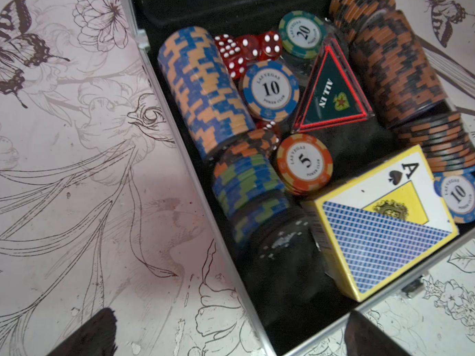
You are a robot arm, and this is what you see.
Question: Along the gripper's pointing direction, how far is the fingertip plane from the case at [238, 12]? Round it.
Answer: ~15cm.

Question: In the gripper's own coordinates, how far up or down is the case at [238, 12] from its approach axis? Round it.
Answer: Up by 12cm.

